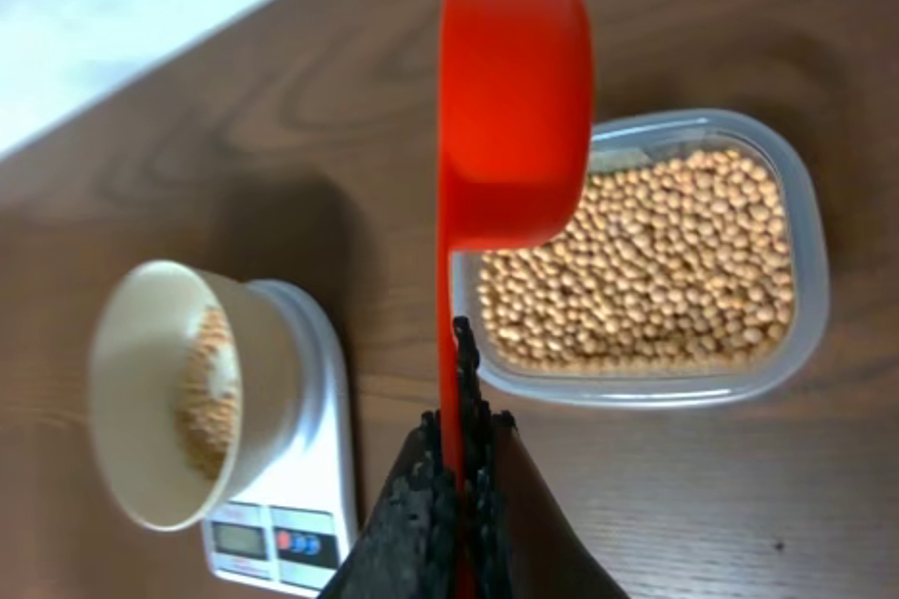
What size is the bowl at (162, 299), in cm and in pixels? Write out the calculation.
True size ~ 16.4 cm
Edges: (150, 528), (226, 277)
Size in pixels = sqrt((226 - 150)**2 + (528 - 277)**2) = 262 px
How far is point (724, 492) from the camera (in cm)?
29.8
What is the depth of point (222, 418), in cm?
44.4
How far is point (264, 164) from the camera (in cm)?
51.1
